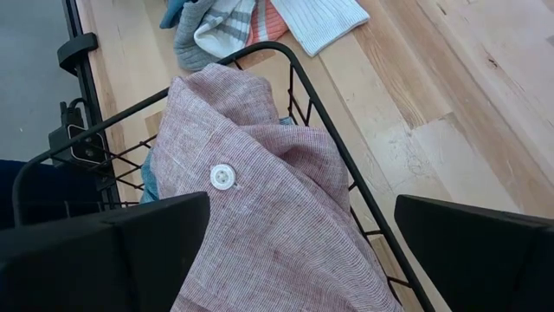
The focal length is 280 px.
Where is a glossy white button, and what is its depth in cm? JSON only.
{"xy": [222, 176], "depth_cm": 14.2}
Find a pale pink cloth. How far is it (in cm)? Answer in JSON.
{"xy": [286, 260], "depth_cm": 15.0}
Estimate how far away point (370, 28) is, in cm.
31.7
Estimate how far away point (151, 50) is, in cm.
37.1
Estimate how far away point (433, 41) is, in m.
0.298
